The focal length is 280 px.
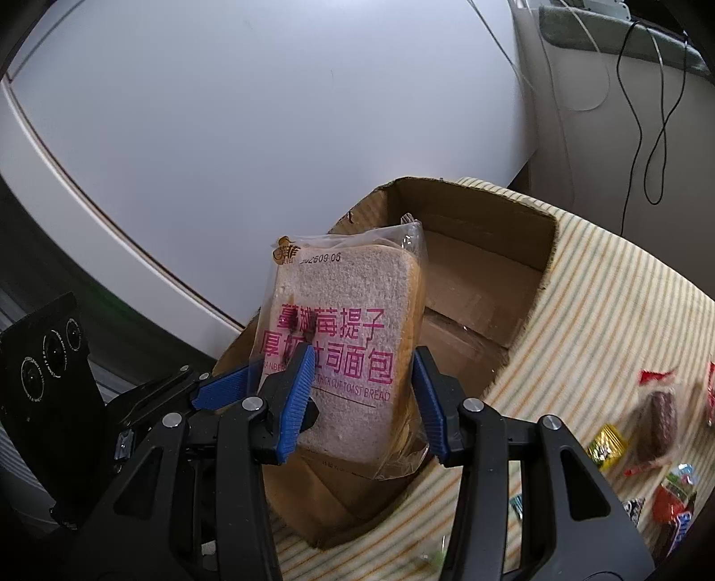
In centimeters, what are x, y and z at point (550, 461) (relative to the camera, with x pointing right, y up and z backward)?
(4.9, -4.6, -4.6)

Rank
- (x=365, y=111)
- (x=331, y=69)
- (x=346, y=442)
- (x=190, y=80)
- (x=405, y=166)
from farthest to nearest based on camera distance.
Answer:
(x=405, y=166), (x=365, y=111), (x=331, y=69), (x=190, y=80), (x=346, y=442)

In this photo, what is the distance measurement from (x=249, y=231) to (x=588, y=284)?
285 millimetres

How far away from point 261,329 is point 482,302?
0.162m

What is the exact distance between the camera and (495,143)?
359 millimetres

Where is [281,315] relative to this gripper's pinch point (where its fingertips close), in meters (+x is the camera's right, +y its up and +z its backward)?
(-0.041, 0.020, -0.007)

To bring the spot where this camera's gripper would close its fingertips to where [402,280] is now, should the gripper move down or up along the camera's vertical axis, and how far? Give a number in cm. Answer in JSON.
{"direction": "up", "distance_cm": 3.7}

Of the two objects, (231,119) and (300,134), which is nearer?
(231,119)

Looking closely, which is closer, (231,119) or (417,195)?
(231,119)

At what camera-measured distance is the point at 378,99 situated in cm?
22.1

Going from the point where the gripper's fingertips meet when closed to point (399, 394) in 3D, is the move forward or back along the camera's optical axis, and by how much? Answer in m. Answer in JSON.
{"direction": "back", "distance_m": 0.028}

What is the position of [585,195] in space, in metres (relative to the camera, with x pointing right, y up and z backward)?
(0.484, 0.186, -0.419)

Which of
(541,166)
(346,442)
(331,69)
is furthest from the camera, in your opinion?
(541,166)

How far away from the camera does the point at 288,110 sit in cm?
18.2

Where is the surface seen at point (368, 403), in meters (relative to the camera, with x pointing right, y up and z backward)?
(0.004, -0.048, -0.102)

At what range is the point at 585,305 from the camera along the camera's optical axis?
0.161m

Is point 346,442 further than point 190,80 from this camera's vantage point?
No

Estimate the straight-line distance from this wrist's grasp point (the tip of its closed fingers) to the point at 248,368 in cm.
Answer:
6.5

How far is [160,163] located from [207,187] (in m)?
0.043

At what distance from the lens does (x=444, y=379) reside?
0.091m

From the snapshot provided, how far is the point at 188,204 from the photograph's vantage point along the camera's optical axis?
0.561 ft

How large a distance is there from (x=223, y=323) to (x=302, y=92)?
21.0cm

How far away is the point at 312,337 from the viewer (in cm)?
12.2

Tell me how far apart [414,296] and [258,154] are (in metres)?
0.165

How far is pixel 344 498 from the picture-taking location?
154 millimetres

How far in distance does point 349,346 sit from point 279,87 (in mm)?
194

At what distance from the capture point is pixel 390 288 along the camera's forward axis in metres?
0.111
